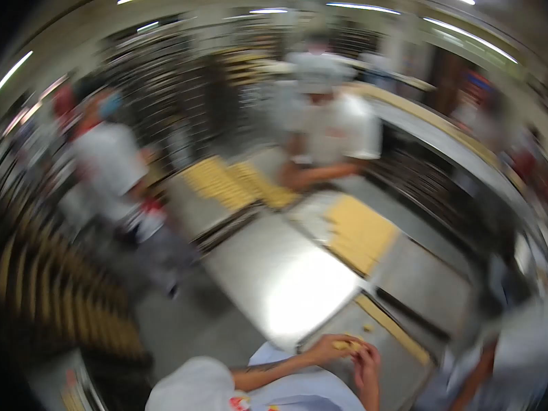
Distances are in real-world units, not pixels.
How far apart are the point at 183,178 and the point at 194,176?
76mm

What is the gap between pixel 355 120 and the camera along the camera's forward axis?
0.840 meters

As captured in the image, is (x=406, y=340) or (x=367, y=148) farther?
(x=367, y=148)

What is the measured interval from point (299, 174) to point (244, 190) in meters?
0.265

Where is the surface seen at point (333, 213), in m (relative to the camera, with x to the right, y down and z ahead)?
(0.265, 0.036, 0.913)

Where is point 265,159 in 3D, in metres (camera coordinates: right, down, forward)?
(-0.052, -0.266, 1.200)

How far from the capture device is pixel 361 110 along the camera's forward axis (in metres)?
0.836

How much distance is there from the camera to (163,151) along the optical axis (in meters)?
1.828

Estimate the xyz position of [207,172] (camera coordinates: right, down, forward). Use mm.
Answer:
(-329, -158, 990)

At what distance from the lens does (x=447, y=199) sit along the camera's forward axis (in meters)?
1.502

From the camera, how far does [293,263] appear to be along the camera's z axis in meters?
0.780

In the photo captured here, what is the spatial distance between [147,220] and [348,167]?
1.070 meters

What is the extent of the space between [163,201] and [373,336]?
1120 mm

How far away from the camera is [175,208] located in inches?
37.40

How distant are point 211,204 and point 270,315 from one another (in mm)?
487

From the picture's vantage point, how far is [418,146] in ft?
4.866

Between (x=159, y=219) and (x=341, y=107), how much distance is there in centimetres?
105.2

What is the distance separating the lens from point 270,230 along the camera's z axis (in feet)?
2.831

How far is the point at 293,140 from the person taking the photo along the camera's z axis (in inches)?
48.87

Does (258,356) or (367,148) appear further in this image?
(367,148)
